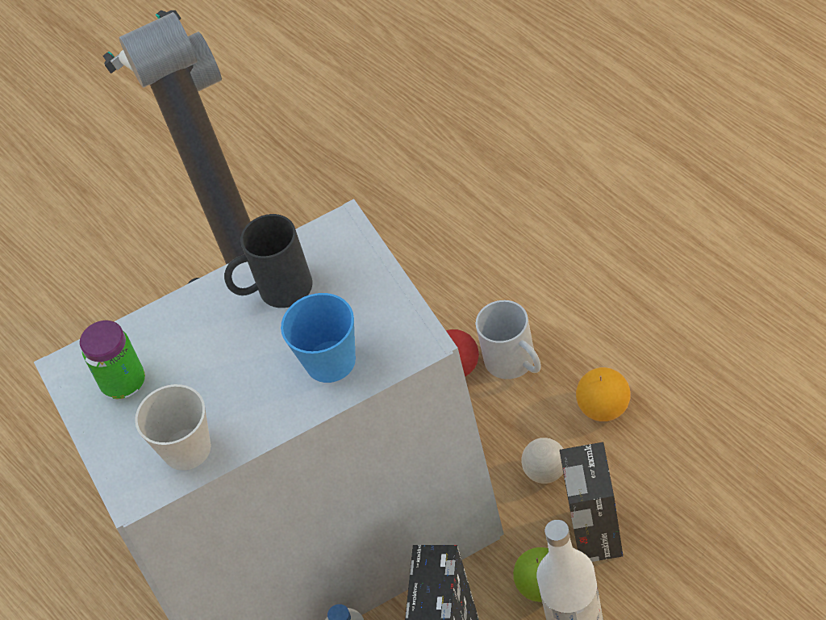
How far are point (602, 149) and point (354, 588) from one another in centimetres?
91.9

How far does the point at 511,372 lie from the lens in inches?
113.67

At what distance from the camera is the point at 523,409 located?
2.863m

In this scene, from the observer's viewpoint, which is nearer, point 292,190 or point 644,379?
point 644,379

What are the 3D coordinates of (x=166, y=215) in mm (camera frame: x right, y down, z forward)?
(-420, -160, 3217)

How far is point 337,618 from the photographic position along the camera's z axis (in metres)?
2.557

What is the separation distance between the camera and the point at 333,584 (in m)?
2.606

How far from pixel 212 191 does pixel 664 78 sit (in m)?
0.860

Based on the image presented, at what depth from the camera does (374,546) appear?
8.500 ft

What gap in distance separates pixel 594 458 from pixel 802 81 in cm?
91.1

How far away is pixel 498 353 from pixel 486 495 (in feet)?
0.947

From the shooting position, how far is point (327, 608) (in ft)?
8.668

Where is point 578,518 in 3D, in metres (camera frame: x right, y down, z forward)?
(0.228, 0.286, 2.592)

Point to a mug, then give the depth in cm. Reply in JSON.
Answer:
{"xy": [506, 340], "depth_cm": 294.0}

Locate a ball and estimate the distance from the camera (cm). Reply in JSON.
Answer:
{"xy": [542, 460], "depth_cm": 273.1}

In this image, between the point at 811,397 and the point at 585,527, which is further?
the point at 811,397

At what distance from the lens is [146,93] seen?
11.158 ft

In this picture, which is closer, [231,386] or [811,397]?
[231,386]

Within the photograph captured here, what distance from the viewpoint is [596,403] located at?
2.776m
